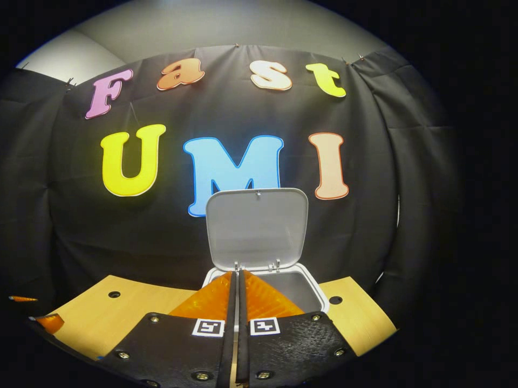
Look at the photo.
In reality, the lid at (254,216) is 7 inches wide.
The range from the camera to the lid at (254,216) is 12 inches.
